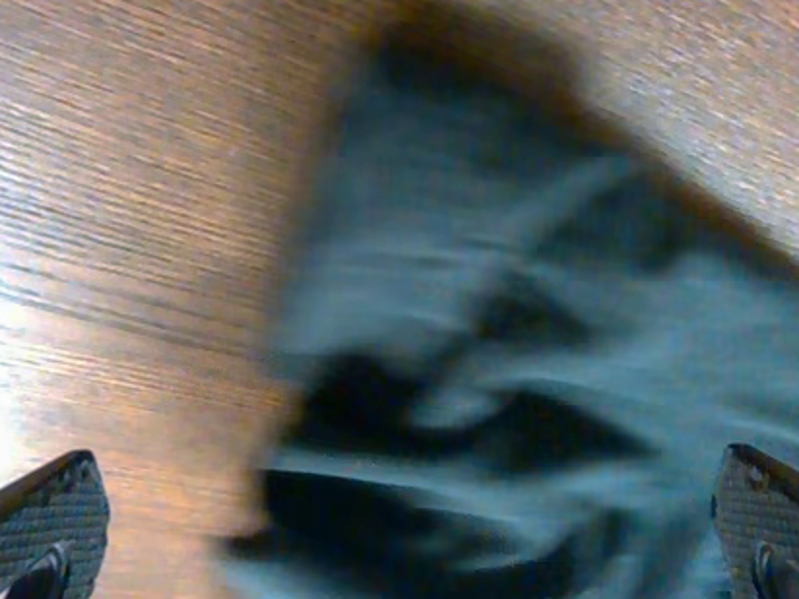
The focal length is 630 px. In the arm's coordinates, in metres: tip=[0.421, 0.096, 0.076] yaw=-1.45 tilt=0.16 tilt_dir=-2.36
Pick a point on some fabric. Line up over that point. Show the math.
Fabric: pixel (540, 338)
Where the gripper would land: (381, 214)
Gap right in the picture ≈ 0.048 m
Gap up in the picture ≈ -0.046 m
Picture right, in the arm's axes = (cos(yaw), sin(yaw)) = (cos(-1.45), sin(-1.45)) = (0.121, -0.993)
Picture up, in the arm's axes = (-sin(yaw), cos(yaw)) = (0.993, 0.121)
Move = gap right × picture right + gap up × picture up = 0.048 × (0.121, -0.993) + (-0.046) × (0.993, 0.121) = (-0.040, -0.053) m
New position = tip + move = (0.421, 0.096) + (-0.040, -0.053) = (0.381, 0.043) m
Length of the move = √((-0.040)² + (-0.053)²) = 0.066 m
Lined up before moving (within 0.02 m)? 0.066 ≥ 0.02, so no
